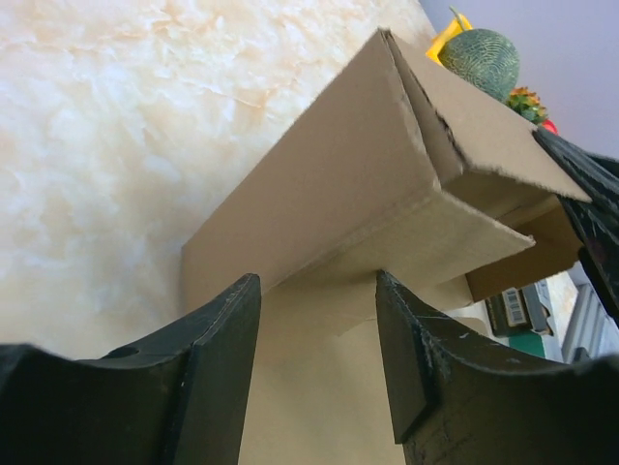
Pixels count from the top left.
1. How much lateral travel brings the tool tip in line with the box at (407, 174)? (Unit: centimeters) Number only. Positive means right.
2.5
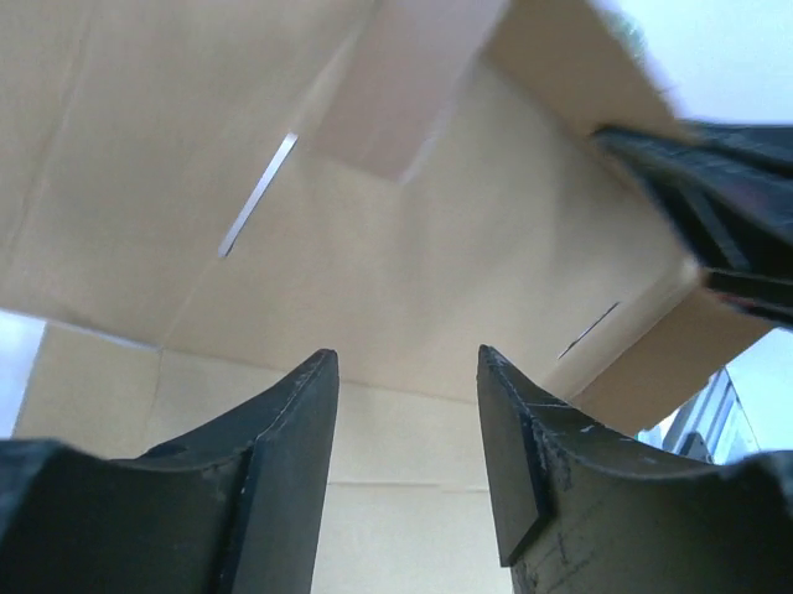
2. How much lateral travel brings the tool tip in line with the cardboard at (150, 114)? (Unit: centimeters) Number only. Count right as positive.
-8.8
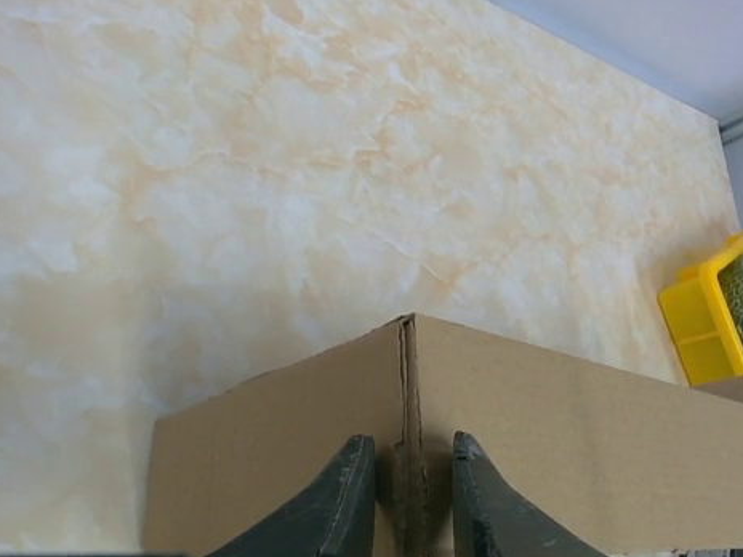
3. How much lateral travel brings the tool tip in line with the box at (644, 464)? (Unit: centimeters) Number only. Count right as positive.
7.5
